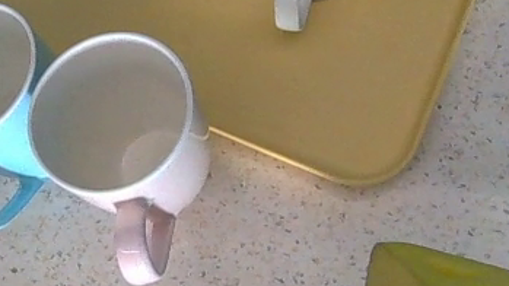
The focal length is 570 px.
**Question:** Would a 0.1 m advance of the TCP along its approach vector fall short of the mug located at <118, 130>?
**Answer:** yep

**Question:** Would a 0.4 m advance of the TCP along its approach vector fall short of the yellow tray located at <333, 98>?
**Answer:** nope

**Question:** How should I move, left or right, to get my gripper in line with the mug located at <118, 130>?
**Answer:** It's left for the mug located at <118, 130>.

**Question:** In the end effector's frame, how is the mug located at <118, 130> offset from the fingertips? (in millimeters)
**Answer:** The hand-frame displacement from the fingertips to the mug located at <118, 130> is 35 mm left, 122 mm down and 228 mm forward.

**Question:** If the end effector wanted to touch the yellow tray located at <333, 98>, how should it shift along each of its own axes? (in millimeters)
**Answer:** Shift 95 mm right, 101 mm down and 231 mm forward.

